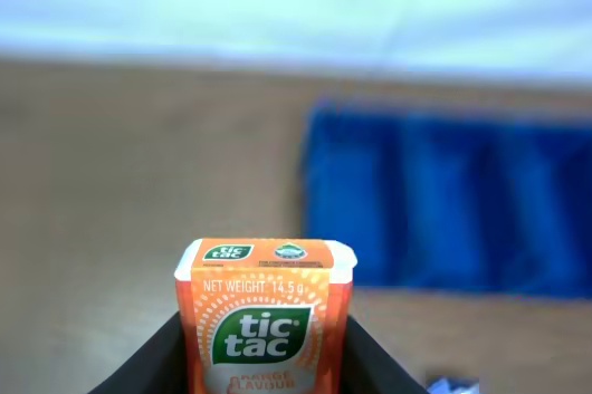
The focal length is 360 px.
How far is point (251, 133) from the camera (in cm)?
39.7
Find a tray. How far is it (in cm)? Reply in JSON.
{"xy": [466, 201], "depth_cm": 37.3}
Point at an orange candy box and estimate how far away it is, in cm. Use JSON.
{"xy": [265, 324], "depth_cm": 7.5}
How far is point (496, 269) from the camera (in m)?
0.34
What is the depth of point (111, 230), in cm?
35.2
